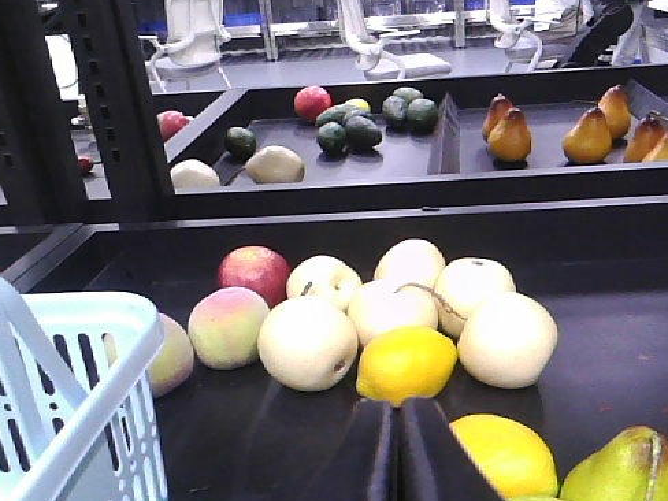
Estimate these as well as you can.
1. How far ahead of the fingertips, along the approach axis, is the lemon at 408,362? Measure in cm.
38.2 cm
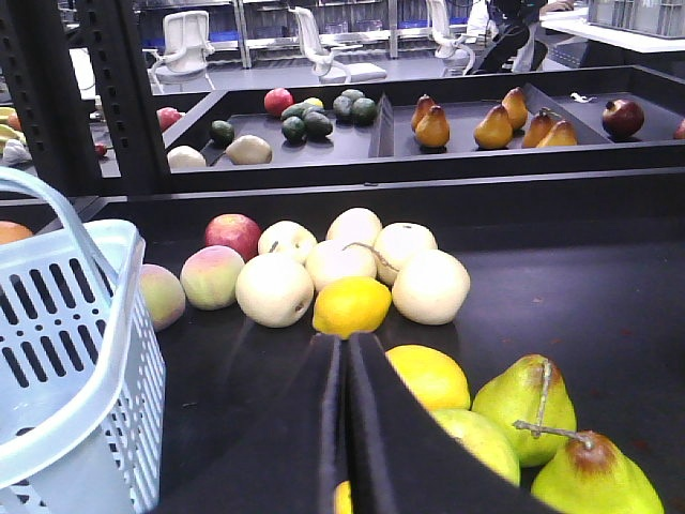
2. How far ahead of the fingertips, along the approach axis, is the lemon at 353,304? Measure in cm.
38.2 cm
